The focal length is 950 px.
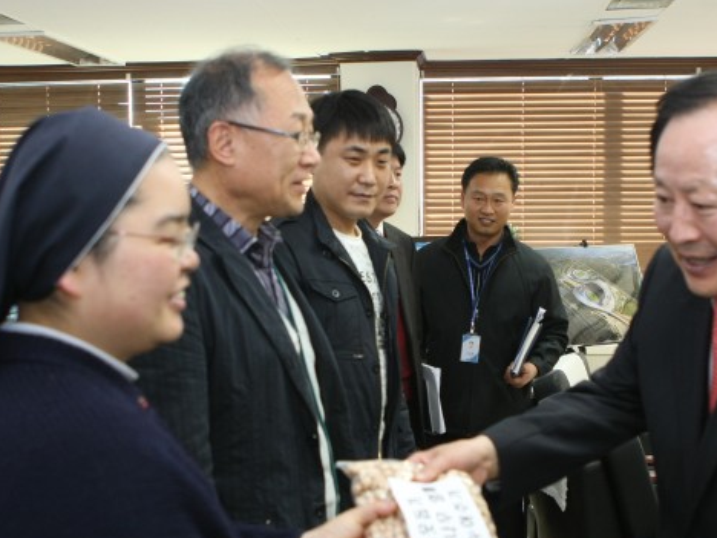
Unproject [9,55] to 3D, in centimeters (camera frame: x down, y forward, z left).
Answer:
(-138, 633, 226)

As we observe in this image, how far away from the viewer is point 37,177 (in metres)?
0.99

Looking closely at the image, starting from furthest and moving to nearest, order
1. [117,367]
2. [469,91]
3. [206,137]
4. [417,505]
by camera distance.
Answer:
[469,91] > [206,137] > [417,505] > [117,367]

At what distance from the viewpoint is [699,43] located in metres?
5.94

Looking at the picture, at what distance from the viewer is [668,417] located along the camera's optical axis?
58.9 inches

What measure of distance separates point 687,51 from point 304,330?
16.4 ft

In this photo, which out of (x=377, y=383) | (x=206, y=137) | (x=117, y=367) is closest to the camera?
(x=117, y=367)

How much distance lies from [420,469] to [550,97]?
551 cm

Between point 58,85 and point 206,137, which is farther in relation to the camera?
point 58,85

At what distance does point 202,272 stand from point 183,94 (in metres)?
0.46

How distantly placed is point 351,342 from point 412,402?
3.85 feet

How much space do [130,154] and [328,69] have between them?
5596 millimetres

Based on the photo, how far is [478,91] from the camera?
667cm

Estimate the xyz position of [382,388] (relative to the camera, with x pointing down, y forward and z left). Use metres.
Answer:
(0.33, 2.61, -0.07)

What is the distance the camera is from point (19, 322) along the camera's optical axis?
1015 millimetres

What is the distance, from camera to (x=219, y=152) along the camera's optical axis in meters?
2.00

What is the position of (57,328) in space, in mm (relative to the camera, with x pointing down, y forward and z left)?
(66, 1030, 324)

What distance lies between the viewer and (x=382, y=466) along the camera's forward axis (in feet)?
4.87

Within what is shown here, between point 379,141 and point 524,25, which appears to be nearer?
point 379,141

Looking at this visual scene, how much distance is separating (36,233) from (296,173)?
1089 millimetres

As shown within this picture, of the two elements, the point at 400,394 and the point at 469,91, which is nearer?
the point at 400,394

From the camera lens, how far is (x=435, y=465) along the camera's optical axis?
1.52 meters

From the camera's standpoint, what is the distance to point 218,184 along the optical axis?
199cm
